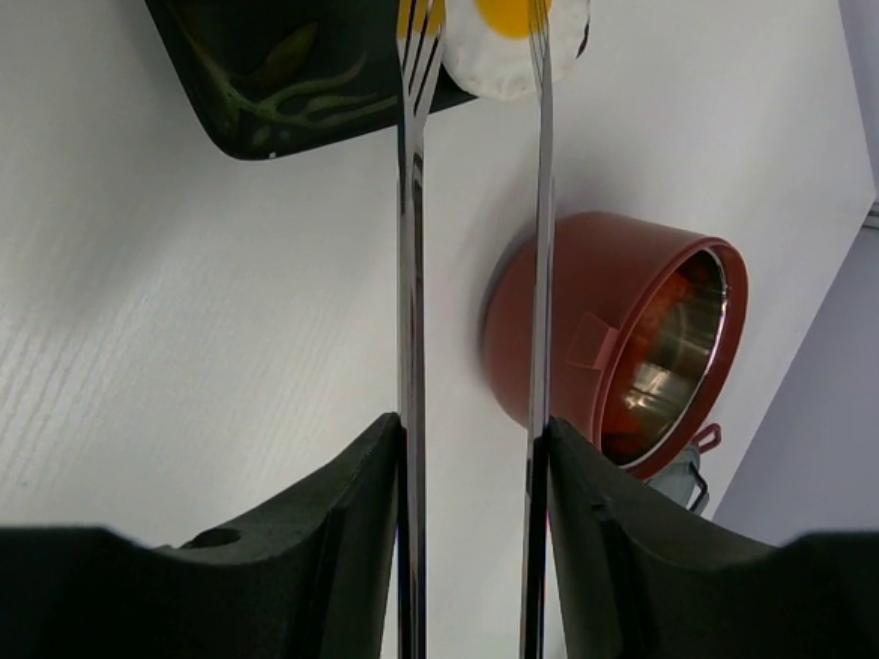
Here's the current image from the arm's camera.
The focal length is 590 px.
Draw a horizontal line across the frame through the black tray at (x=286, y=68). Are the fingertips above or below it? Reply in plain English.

The fingertips appear below the black tray at (x=286, y=68) in the frame.

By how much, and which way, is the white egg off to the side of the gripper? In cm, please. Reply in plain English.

The lateral shift required before the jaws line up with the white egg is 0.2cm right.

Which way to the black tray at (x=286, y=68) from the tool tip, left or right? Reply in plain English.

To center on the black tray, the arm must translate left.

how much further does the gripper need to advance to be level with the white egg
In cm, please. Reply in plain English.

In the gripper's forward direction, the gap from the tips to the white egg measures 17.5cm.

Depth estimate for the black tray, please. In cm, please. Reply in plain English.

From where the picture was taken, the black tray is about 20.5cm away.

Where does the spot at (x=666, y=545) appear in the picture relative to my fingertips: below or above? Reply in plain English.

In the picture, the spot at (x=666, y=545) is below the fingertips.

